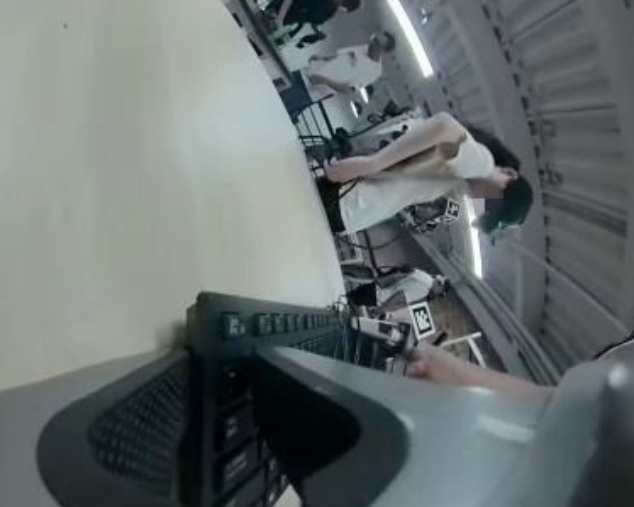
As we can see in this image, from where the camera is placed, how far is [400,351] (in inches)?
19.58

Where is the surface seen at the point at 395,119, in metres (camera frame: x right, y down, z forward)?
(0.280, -0.428, 0.811)

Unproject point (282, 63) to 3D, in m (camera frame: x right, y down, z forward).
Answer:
(-0.148, -1.217, 1.405)

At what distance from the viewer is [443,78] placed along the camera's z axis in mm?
3564

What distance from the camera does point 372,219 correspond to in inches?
35.53

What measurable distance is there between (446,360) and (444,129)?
544mm

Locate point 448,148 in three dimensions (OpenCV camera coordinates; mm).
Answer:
(371, -272, 680)

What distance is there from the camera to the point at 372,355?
487 mm

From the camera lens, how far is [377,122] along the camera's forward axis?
839mm

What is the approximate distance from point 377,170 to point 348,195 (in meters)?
0.170

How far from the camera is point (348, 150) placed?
806 mm

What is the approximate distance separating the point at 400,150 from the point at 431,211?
0.387m

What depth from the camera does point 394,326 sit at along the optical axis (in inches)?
19.75

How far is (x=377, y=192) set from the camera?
85.6 centimetres

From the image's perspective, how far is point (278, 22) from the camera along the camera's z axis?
1.626 m
